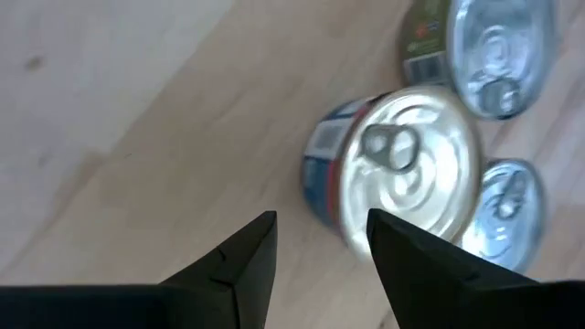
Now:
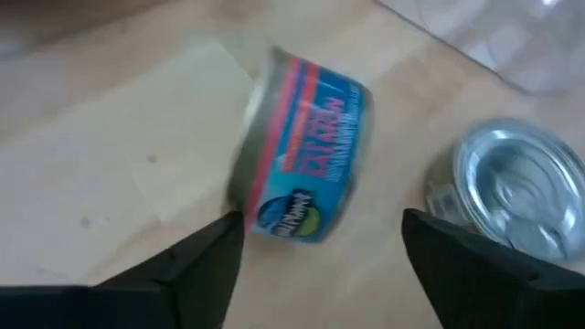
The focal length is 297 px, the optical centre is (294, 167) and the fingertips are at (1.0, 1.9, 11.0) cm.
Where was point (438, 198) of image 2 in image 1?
[418, 63]
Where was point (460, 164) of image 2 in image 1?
[449, 21]
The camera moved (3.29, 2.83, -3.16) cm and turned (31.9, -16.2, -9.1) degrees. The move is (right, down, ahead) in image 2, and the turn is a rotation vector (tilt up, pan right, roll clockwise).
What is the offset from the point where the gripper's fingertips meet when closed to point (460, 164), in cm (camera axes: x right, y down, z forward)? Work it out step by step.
Same point in image 1: (449, 21)
Lens distortion: small
Without the rotation = (449, 21) rotated by (-31.9, 16.2, 9.1) degrees = (568, 222)
Shift in x = 568 − 460 = 108 px
Pixels from centre = 568 − 294 = 274 px
Depth = (focal length × move right − pixels from centre × move ahead) / shift = (297 × 3.29 − 274 × (-3.16)) / 108 = (977.13 − (-865.84)) / 108 = 1842.97 / 108 = 17.1 cm
Right of the camera = (x − centre x) × depth / focal length = (460 − 294) × 17.1 / 297 = 9.6 cm
Down from the camera = (y − centre y) × depth / focal length = (164 − 167) × 17.1 / 297 = -0.2 cm
From the fingertips = (right, down, depth) − fingertips = (9.6, -0.2, 17.1) − (1.0, 1.9, 11.0) = (8.6, -2.1, 6.1) cm
Would closing now pinch that exact spot? no
